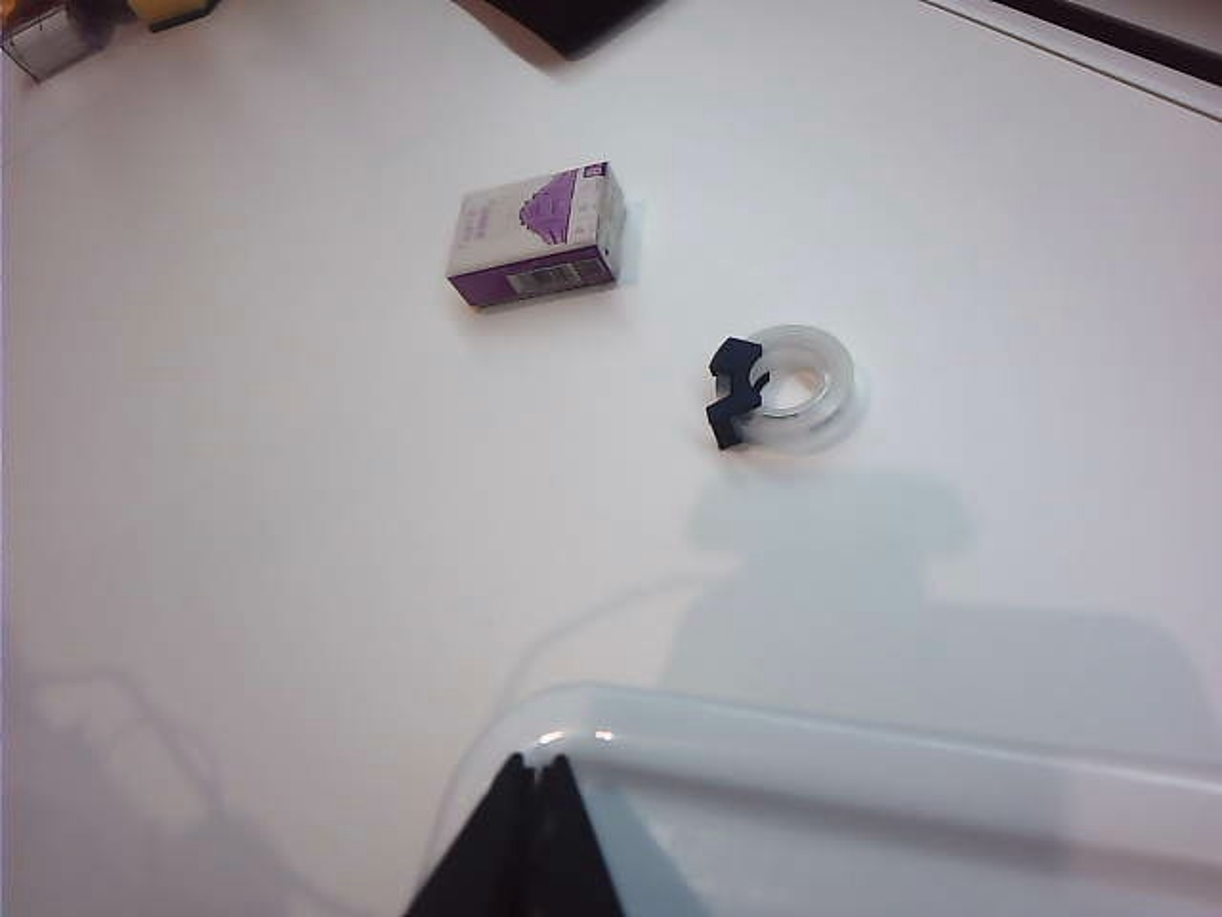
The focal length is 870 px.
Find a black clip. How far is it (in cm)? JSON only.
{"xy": [736, 354], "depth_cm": 32.0}
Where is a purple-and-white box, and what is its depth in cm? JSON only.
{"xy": [537, 237], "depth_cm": 38.2}
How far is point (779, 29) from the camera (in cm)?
45.3
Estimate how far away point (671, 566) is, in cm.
30.0
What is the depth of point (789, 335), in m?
0.323
